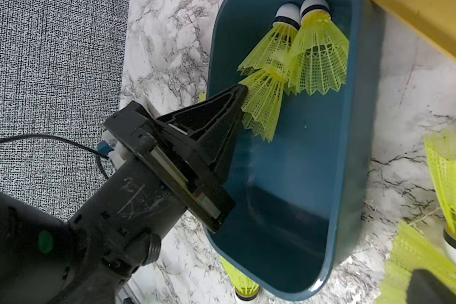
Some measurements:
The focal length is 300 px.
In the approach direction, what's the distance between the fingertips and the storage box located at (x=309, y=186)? ~6.9 in.
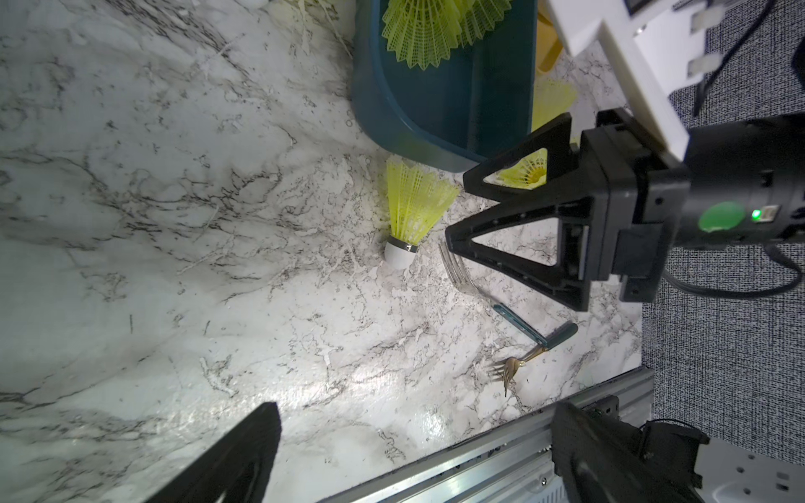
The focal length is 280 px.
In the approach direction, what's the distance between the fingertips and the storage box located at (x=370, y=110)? ~6.4 in.
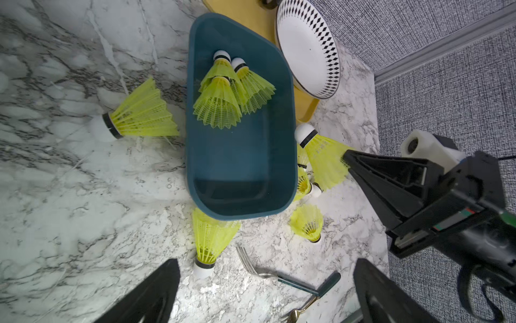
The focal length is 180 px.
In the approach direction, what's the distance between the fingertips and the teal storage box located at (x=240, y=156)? ~8.1 in.
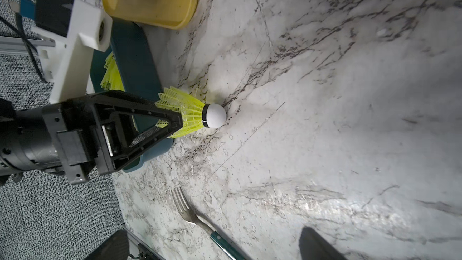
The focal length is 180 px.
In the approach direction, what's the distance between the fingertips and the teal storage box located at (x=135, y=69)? ~8.8 in.
